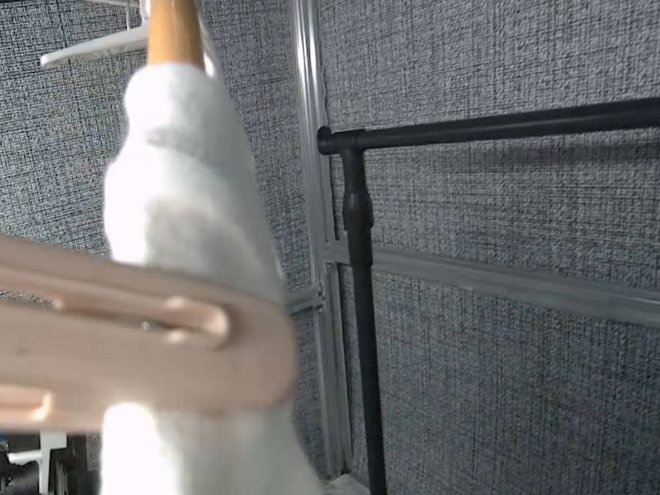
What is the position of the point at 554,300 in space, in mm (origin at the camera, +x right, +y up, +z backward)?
(274, -71, -780)

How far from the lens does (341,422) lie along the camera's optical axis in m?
1.150

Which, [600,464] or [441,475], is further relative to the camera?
[441,475]

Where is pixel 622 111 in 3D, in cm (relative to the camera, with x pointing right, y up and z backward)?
(18.4, 8.1, -43.2)

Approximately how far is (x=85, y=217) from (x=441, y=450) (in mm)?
738

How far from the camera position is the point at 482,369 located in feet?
2.931

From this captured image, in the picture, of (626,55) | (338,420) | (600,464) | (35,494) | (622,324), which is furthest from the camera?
(338,420)

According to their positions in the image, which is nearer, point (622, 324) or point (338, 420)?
point (622, 324)

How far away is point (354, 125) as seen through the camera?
3.158ft

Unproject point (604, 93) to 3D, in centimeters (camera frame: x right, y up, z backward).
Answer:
(27.7, 14.9, -69.2)

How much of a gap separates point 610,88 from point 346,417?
729mm

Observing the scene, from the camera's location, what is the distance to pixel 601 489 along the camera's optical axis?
795 mm

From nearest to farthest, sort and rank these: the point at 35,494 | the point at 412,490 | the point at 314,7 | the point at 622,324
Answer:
the point at 35,494
the point at 622,324
the point at 314,7
the point at 412,490

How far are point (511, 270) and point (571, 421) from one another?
0.677ft

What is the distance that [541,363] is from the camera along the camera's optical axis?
82.1 centimetres

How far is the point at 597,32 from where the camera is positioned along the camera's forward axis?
682 mm

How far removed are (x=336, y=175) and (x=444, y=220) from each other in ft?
0.783

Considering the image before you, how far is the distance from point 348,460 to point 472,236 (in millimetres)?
576

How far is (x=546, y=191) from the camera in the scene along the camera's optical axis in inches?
29.96

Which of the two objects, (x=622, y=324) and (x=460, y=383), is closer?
(x=622, y=324)

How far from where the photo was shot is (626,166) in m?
0.693

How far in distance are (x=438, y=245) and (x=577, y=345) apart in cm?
22.3

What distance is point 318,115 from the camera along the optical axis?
994 mm
